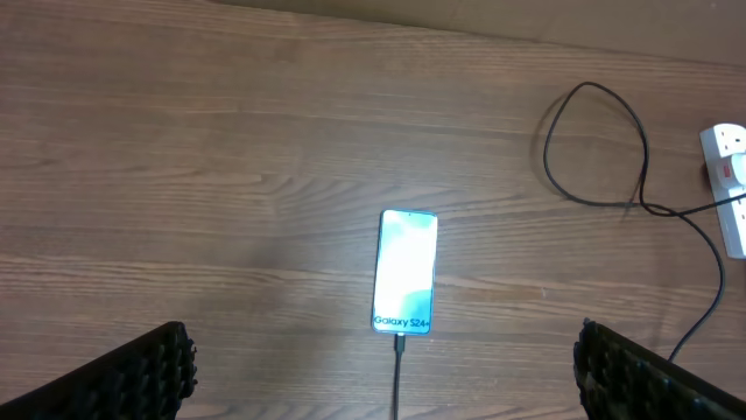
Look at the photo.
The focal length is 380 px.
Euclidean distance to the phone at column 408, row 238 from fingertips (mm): 410
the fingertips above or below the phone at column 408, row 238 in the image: below
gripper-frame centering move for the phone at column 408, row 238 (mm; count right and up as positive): (45, -182)
